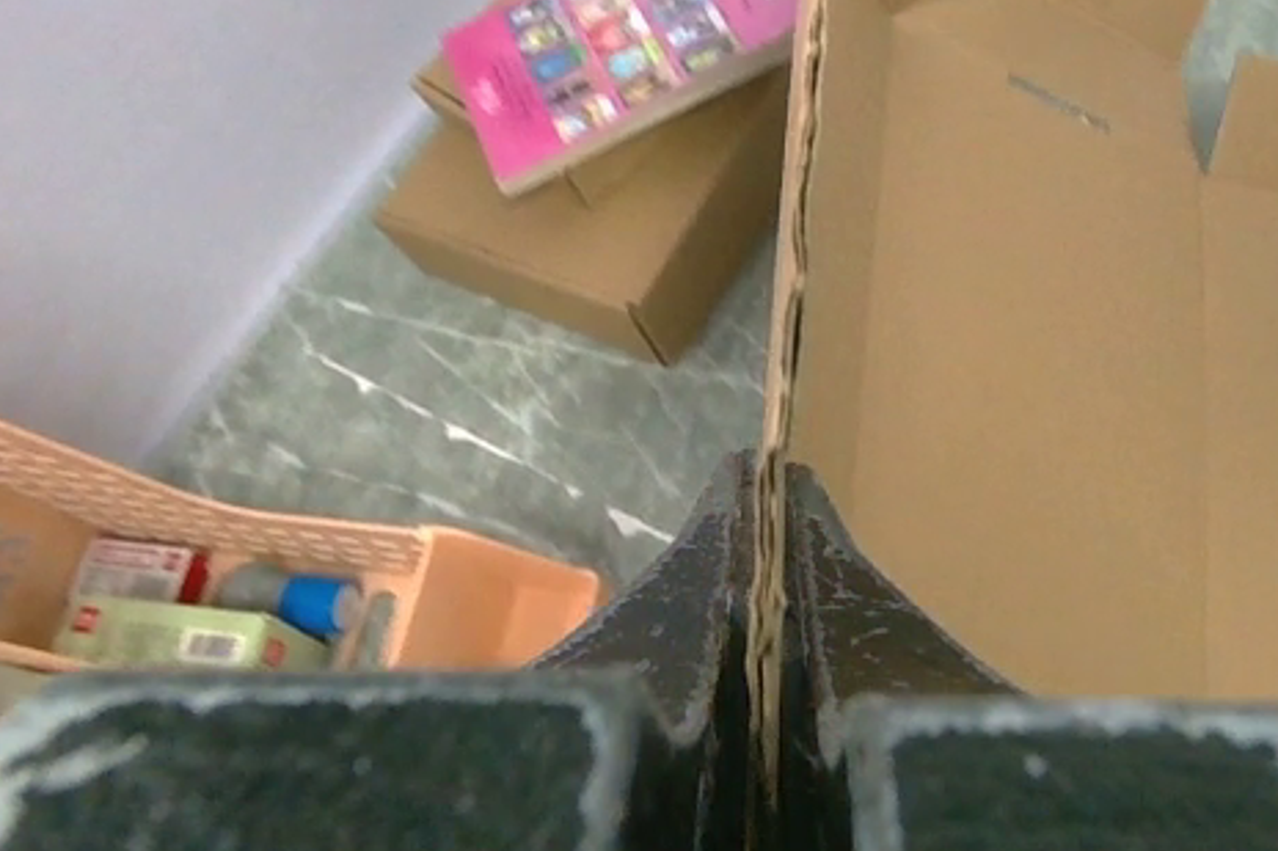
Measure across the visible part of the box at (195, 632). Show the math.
Actual size ≈ 11.9 cm
Edge pixels: (62, 629), (310, 636)
Size in pixels = sqrt((310 - 62)^2 + (636 - 629)^2) = 248 px
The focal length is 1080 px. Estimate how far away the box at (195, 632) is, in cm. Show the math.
Distance from the camera = focal length * actual size / size in pixels = 1080 * 11.9 / 248 = 51.8 cm
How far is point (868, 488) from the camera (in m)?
0.358
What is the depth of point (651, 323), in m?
0.558
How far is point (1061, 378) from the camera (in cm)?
41.3
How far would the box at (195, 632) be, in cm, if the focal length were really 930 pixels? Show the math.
Distance from the camera = focal length * actual size / size in pixels = 930 * 11.9 / 248 = 44.6 cm
